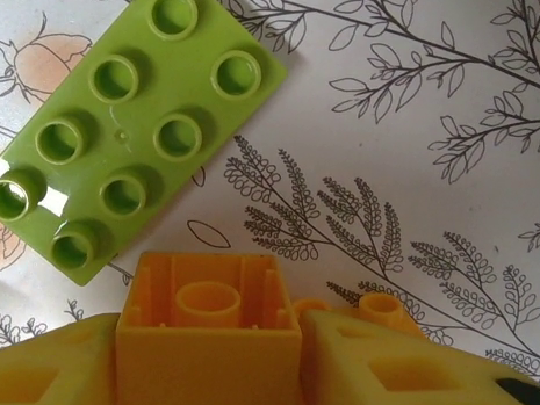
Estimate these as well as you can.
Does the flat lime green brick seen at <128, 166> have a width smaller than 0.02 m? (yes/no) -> No.
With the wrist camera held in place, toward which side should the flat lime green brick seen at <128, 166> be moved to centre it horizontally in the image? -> right
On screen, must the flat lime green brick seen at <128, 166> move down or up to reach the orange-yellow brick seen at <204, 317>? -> down
